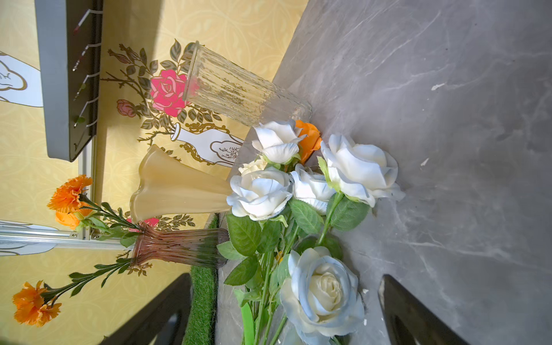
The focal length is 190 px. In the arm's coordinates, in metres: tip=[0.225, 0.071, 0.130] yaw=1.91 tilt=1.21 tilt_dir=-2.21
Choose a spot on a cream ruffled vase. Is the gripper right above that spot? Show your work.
Cream ruffled vase: pixel (173, 191)
Where the gripper would land: (415, 278)
Offset right in the picture: about -0.315 m
Offset up in the picture: about 0.127 m
Picture right, in the arm's axes = (cos(yaw), sin(yaw)) = (cos(1.91), sin(1.91)) = (-0.333, 0.943)
Picture up, in the arm's axes = (-sin(yaw), cos(yaw)) = (-0.943, -0.333)
Move = offset right * picture right + offset up * picture up = -0.315 * (-0.333, 0.943) + 0.127 * (-0.943, -0.333) = (-0.015, -0.339) m
Goal = tip + move = (0.225, 0.071) + (-0.015, -0.339) = (0.210, -0.268) m
Length of the move = sqrt((-0.015)^2 + (-0.339)^2) = 0.339 m
Lined up (within 0.02 m)? 0.339 >= 0.02, so no
